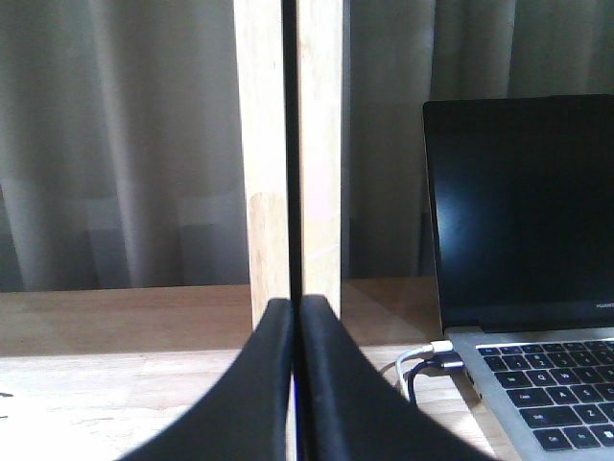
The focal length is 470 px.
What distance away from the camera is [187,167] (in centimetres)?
58.8

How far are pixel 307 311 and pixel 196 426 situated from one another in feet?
0.14

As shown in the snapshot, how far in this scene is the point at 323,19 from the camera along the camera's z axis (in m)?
0.16

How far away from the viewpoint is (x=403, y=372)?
1.253 ft

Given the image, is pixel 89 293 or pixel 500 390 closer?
pixel 500 390

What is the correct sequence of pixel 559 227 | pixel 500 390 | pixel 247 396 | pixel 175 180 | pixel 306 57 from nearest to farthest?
1. pixel 247 396
2. pixel 306 57
3. pixel 500 390
4. pixel 559 227
5. pixel 175 180

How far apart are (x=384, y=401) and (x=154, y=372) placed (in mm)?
364

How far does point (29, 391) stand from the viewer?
0.38m

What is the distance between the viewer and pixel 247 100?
0.478 ft

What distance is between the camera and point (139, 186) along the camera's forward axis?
23.16 inches

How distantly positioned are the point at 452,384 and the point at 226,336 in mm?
198

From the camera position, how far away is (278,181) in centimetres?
15.2

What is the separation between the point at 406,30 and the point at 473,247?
0.26m

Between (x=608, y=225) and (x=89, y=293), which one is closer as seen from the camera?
(x=608, y=225)

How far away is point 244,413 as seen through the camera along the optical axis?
6.9 cm

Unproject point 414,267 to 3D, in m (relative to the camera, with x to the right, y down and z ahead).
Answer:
(0.151, 0.071, 0.602)

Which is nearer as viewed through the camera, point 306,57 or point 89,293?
point 306,57

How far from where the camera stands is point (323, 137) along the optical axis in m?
0.15

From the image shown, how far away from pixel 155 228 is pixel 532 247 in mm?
429

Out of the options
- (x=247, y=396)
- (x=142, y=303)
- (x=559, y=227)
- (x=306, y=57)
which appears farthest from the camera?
(x=142, y=303)

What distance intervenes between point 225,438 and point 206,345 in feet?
1.26

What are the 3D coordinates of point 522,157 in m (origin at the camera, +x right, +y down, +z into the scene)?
(0.213, -0.050, 0.447)

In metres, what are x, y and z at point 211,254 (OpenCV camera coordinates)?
(-0.110, 0.057, 0.616)
